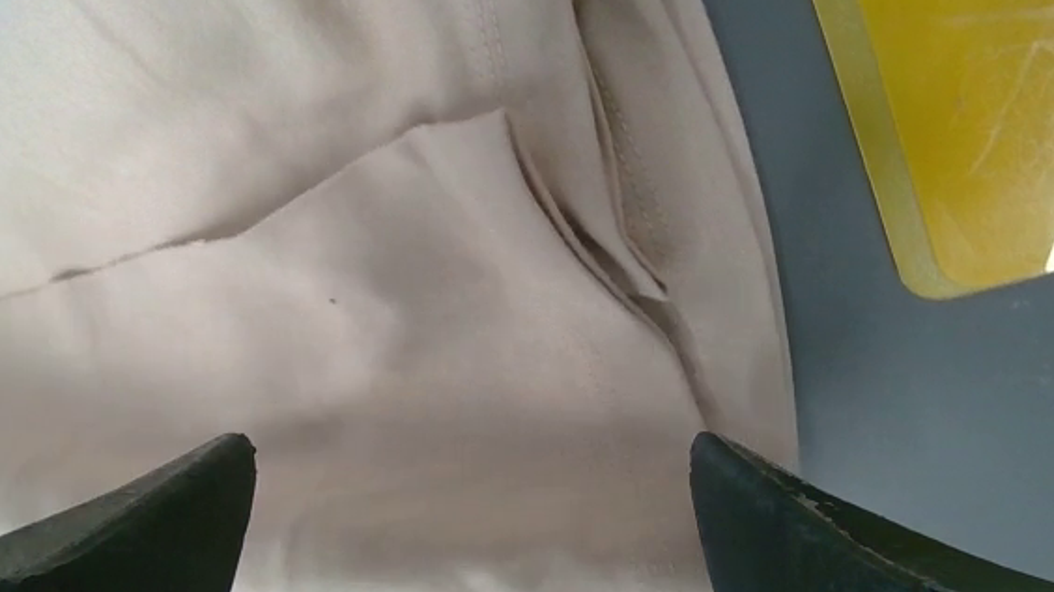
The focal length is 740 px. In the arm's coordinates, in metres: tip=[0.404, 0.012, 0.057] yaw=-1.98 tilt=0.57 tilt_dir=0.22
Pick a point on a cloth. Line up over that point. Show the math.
Cloth: pixel (367, 183)
Where the gripper would land: (513, 391)
Error right in the picture ≈ -0.034 m
Error up in the picture ≈ 0.046 m
Picture right, in the arm's axes = (cos(yaw), sin(yaw)) = (cos(-1.98), sin(-1.98)) = (-0.398, -0.917)
Picture up, in the arm's axes = (-sin(yaw), cos(yaw)) = (0.917, -0.398)
Move = error right × picture right + error up × picture up = -0.034 × (-0.398, -0.917) + 0.046 × (0.917, -0.398) = (0.056, 0.013) m
Target = tip + move = (0.404, 0.012) + (0.056, 0.013) = (0.460, 0.025) m
Distance to move = √(0.056² + 0.013²) = 0.057 m
Lined up already (within 0.02 m)? 0.057 ≥ 0.02, so no
